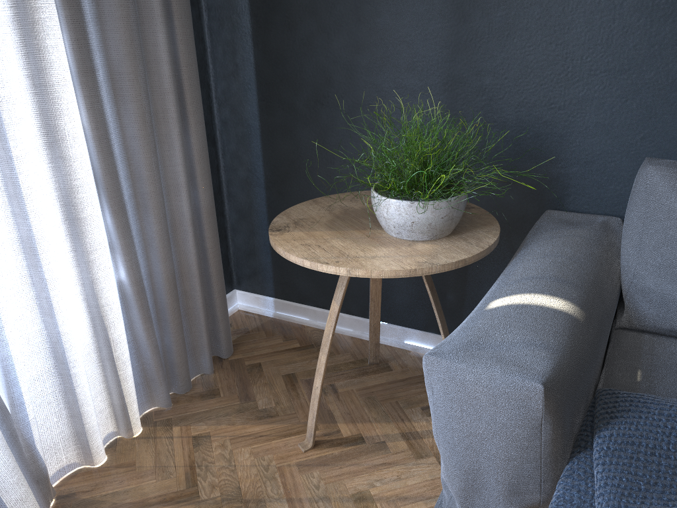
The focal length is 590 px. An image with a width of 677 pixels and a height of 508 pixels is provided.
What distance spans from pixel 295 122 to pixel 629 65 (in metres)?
1.01

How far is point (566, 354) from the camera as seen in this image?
102 centimetres

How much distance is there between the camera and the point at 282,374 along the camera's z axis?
1.98 metres

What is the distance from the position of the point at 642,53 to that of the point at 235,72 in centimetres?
125

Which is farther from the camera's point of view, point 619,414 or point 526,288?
point 526,288

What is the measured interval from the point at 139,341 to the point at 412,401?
840 millimetres

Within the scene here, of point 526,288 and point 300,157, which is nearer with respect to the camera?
point 526,288

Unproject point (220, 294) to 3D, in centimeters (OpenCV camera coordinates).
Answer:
(-40, 10, 197)

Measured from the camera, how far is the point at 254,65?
6.46 feet

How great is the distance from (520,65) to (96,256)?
48.2 inches

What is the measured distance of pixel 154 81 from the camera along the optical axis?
159cm

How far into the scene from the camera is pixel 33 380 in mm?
1434

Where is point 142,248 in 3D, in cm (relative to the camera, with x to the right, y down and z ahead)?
(-56, -4, 168)

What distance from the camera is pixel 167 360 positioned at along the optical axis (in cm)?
185

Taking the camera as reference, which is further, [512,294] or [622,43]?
[622,43]

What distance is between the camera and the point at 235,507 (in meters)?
1.46

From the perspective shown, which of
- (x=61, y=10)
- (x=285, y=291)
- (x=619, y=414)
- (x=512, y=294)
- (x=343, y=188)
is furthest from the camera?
(x=285, y=291)

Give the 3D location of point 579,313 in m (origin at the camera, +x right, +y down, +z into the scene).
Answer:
(0.47, 0.10, 1.15)

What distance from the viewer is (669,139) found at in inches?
58.5

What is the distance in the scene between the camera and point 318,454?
1.62 metres

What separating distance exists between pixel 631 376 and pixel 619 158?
0.64 metres

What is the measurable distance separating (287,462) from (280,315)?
0.80 meters

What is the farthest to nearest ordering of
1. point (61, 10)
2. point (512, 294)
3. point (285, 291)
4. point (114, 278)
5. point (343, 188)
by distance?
point (285, 291)
point (343, 188)
point (114, 278)
point (61, 10)
point (512, 294)
